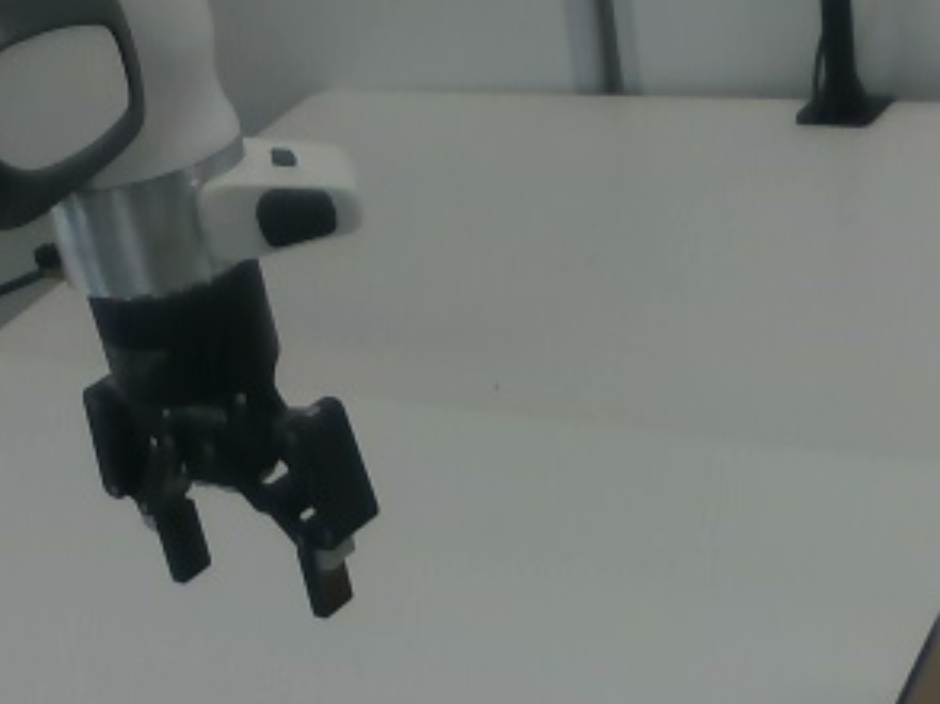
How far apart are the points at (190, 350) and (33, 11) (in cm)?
16.7
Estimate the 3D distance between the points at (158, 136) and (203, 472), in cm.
16.8
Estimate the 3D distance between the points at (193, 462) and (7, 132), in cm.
22.0
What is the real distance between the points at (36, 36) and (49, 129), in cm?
3.3
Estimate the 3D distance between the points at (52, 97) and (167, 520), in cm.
26.4
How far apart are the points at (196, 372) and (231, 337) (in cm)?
2.1
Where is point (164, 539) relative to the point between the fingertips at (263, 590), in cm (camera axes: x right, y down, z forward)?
-4.8, -2.4, 0.9
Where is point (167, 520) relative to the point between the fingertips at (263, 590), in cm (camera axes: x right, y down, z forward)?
-4.6, -3.3, 0.5
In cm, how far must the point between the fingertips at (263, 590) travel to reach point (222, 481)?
6.7
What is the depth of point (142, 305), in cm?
81.6
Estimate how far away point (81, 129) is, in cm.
71.2
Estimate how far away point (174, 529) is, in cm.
92.0
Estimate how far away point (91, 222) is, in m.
0.781
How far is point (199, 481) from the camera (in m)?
0.879
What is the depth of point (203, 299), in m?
0.807
